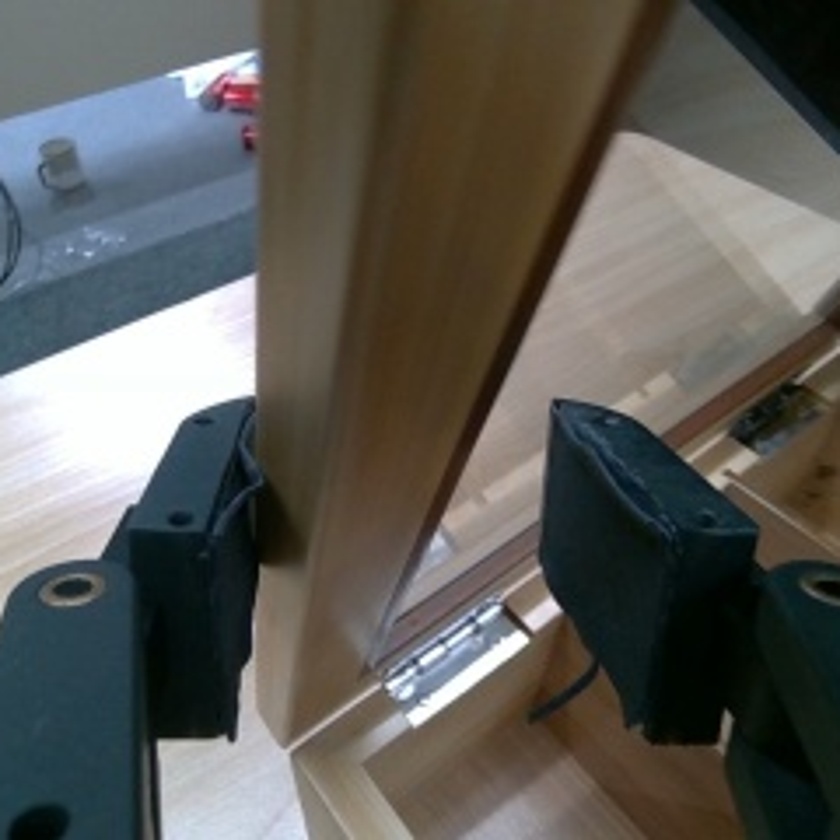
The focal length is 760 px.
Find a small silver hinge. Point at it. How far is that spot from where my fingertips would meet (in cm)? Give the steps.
Where the fingertips would meet: pixel (403, 470), depth ≈ 11.4 cm
Small silver hinge: pixel (446, 645), depth ≈ 19.1 cm
Ahead = object depth - fingertip depth = 19.1 - 11.4 = 7.7 cm
Right of the fingertips ≈ 1.7 cm
Down from the fingertips ≈ 4.9 cm
Straight-line distance = √(ahead² + right² + down²) = √(7.7² + 1.7² + 4.9²) = 9.3 cm
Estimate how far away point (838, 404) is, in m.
0.25
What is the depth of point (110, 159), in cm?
195.4
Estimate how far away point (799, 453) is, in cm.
25.1
